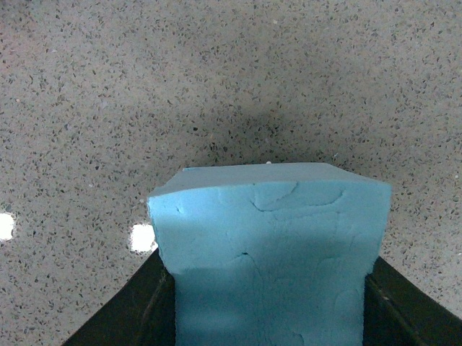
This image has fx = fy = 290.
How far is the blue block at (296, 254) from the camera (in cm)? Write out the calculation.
Real size ≈ 5.6 cm
Edge pixels: (160, 254), (377, 254)
Size in pixels = 377 - 160 = 217 px
Distance from the camera = focal length · real size / size in pixels = 290 · 5.6 / 217 = 7.5 cm
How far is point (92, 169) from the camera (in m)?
0.191
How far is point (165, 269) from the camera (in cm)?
7.3
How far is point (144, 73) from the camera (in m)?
0.192
